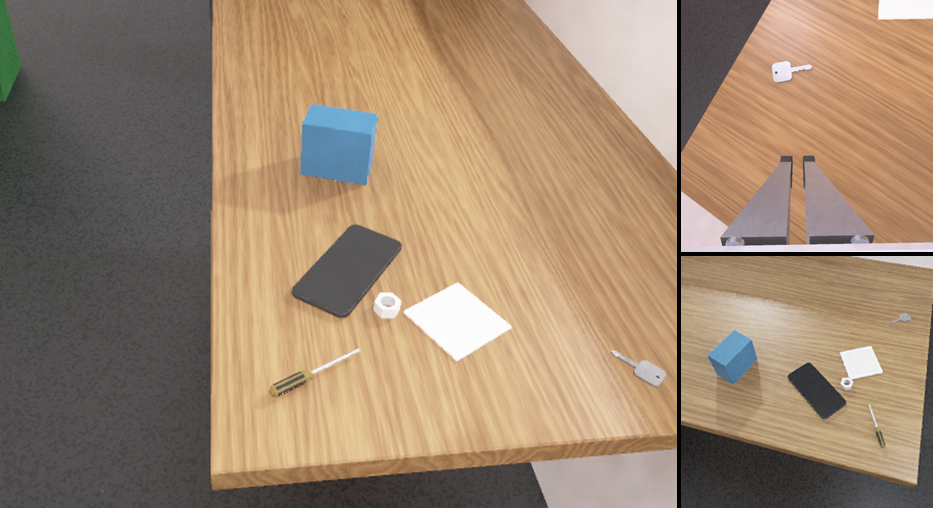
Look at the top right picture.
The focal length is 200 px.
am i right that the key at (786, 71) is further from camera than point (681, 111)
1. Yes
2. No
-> 2
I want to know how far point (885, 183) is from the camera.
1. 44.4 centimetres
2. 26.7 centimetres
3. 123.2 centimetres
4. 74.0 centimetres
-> 2
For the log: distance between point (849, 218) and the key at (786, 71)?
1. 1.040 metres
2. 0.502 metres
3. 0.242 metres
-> 3
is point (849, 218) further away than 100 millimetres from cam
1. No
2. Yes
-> 1
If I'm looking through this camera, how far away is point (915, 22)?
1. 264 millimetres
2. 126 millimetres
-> 1
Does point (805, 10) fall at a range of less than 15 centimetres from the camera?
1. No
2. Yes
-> 1
